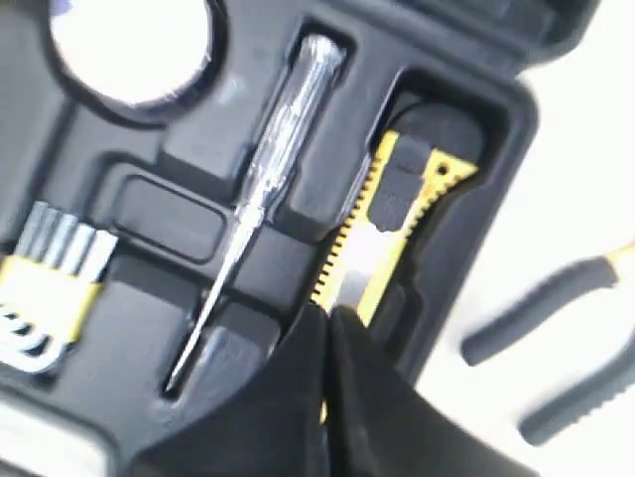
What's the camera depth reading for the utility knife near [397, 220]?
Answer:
Around 187 mm
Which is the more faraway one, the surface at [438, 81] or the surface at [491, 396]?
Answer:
The surface at [491, 396]
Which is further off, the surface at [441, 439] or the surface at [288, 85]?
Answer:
The surface at [288, 85]
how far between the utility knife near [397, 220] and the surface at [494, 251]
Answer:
Around 50 mm
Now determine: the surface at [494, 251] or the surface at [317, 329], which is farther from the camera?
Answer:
The surface at [494, 251]
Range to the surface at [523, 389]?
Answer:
Around 211 mm
